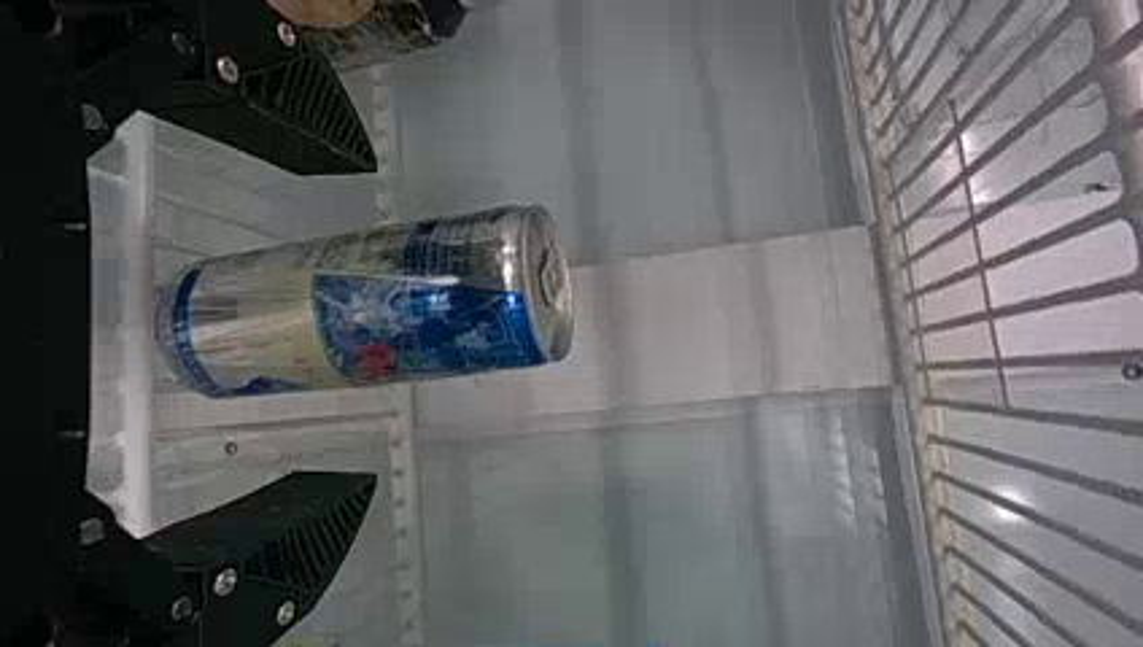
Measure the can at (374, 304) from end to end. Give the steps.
True size ≈ 13.9 cm
Opposite edges: (156, 330), (568, 281)
Apparent size = sqrt((568 - 156)^2 + (330 - 281)^2) = 415 px
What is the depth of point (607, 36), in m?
0.36
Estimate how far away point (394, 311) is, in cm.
17.5
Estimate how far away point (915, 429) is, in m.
0.28
